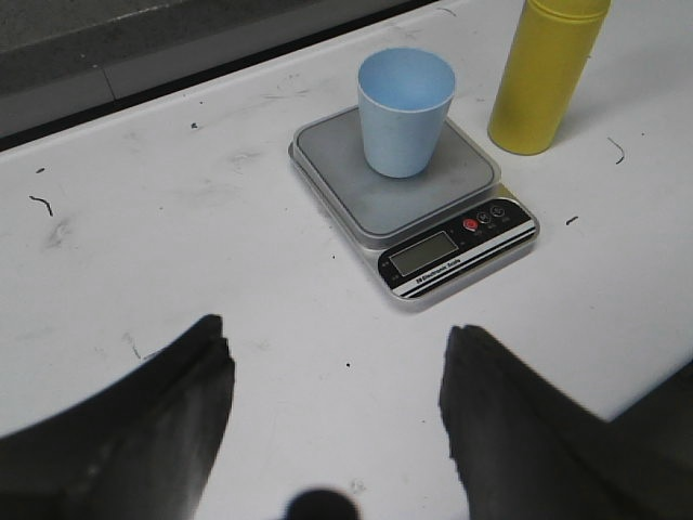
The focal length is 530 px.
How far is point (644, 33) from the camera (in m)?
0.647
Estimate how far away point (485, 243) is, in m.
0.431
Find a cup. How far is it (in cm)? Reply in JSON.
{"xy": [405, 81], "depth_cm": 43.4}
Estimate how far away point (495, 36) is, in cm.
64.4
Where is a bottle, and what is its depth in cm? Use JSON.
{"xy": [557, 31], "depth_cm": 41.7}
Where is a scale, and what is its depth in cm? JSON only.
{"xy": [431, 232], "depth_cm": 43.5}
